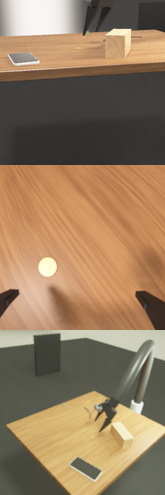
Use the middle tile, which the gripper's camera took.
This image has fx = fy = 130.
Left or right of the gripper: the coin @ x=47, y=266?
left
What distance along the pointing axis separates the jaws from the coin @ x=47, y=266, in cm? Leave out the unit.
5.6
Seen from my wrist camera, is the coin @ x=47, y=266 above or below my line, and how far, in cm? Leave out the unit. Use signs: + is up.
+0.7
